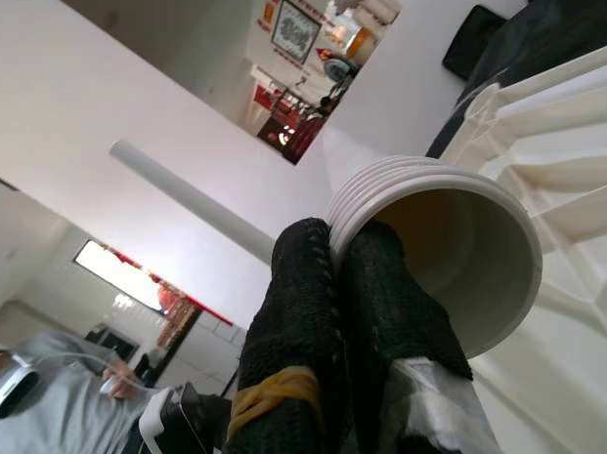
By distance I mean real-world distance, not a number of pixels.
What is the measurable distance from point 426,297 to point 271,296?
0.086 feet

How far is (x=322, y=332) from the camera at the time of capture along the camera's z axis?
64 millimetres

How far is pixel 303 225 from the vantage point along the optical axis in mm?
88

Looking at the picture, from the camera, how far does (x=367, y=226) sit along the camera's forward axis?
0.084 meters

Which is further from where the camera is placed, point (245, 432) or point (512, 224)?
point (512, 224)

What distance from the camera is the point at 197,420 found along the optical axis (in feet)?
0.825

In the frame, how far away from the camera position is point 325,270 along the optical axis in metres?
0.072

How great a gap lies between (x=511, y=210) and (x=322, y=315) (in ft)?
0.167

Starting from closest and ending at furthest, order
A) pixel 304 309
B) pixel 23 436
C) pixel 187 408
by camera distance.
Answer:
pixel 304 309, pixel 187 408, pixel 23 436

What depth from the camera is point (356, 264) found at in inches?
2.88

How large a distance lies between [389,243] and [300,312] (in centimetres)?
2.4

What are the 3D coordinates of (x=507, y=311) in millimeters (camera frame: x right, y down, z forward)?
(50, 21, 97)

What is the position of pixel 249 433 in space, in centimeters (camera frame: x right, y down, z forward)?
(-0.9, 3.4, 6.5)

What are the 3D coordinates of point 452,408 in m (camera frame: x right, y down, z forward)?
(0.025, 0.030, 0.066)

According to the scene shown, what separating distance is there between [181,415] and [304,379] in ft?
0.708

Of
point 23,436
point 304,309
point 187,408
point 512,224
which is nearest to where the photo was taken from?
point 304,309

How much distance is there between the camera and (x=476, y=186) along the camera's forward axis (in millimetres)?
84

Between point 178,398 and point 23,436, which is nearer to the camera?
point 178,398

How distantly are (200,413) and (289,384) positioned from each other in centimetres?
22.3

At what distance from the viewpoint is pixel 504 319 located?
0.097 m

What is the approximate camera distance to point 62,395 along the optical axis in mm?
1027

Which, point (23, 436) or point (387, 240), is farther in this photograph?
point (23, 436)

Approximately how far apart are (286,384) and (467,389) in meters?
0.031
